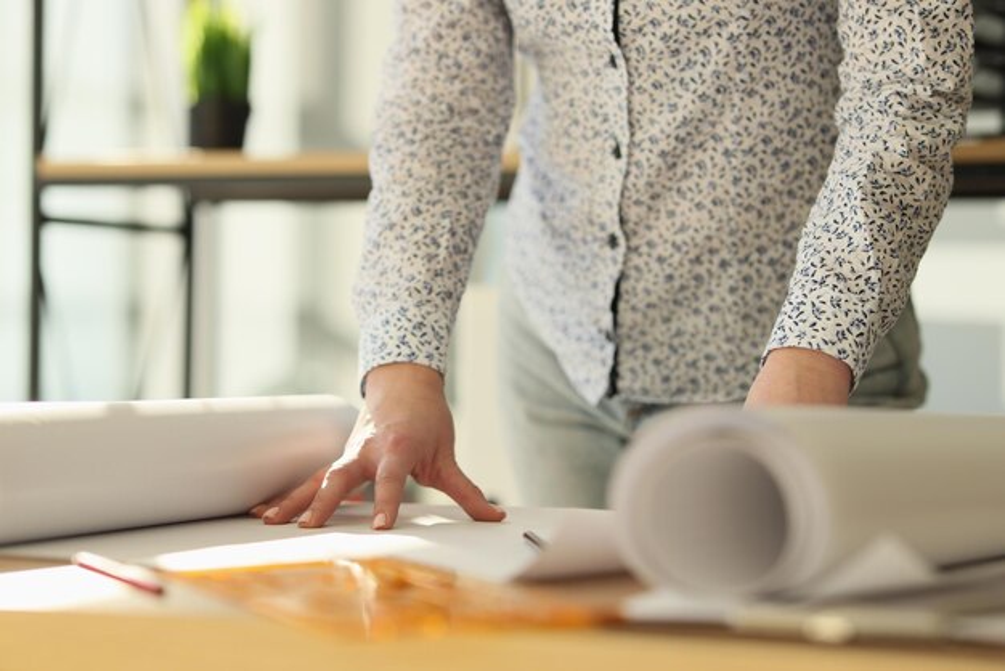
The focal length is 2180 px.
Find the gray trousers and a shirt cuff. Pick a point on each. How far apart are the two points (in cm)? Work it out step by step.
Gray trousers: pixel (599, 434), depth ≈ 237.1 cm
Shirt cuff: pixel (827, 329), depth ≈ 182.0 cm
Gap across the image ≈ 20.0 cm
Depth gap = 237.1 − 182.0 = 55.1 cm
Distance = √(gap across the image² + depth gap²) = √(20.0² + 55.1²) = 58.6 cm
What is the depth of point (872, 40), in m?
1.961
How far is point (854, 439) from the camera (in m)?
1.363
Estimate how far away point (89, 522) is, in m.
1.763
